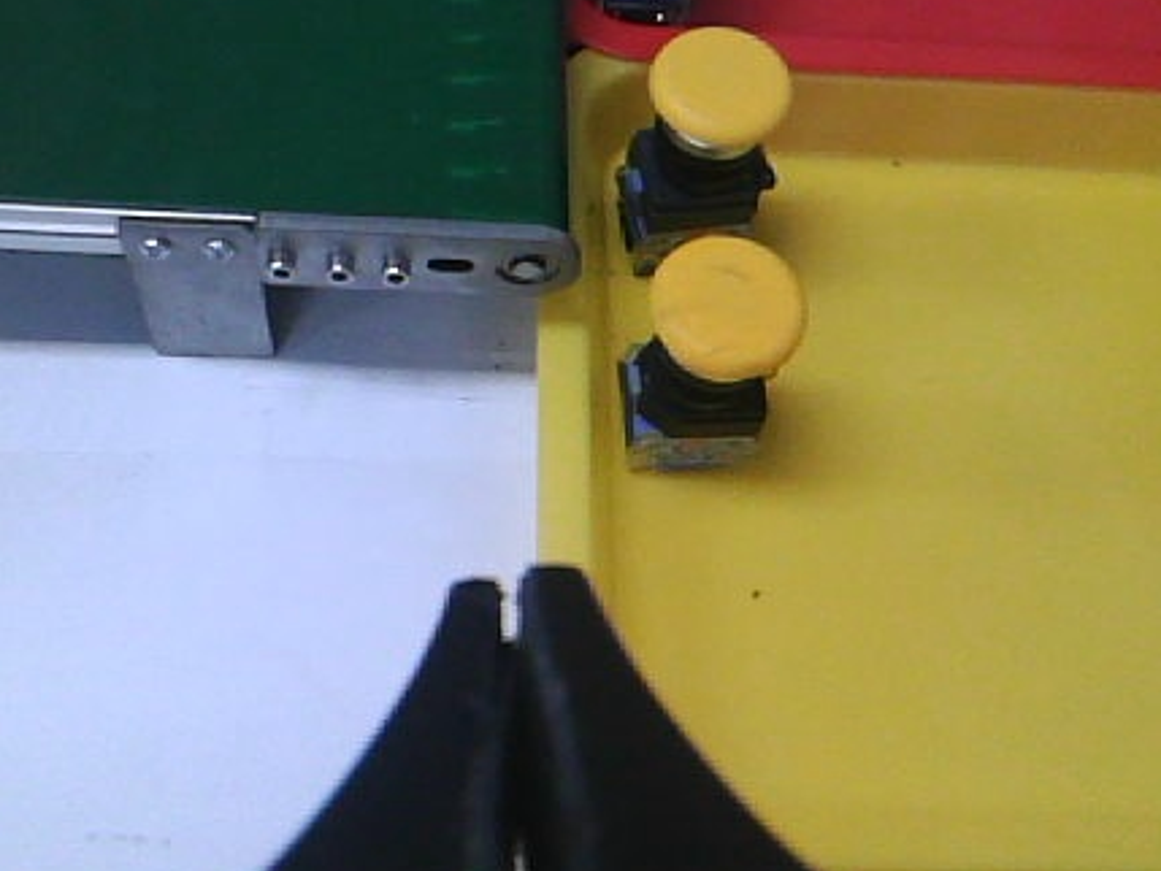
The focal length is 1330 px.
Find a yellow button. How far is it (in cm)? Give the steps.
Position in the image: (723, 298)
Endpoints: (671, 253), (782, 364)
Span in the image = √((782 - 671)² + (364 - 253)²) = 157 px
Real span ≈ 3.7 cm
Depth = focal length · real span / span in the image = 1330 · 3.7 / 157 = 31.3 cm
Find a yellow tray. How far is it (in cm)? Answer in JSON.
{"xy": [1018, 631], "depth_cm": 35.7}
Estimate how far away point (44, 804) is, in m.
0.321
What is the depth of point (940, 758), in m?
0.339
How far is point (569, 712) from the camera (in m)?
0.088
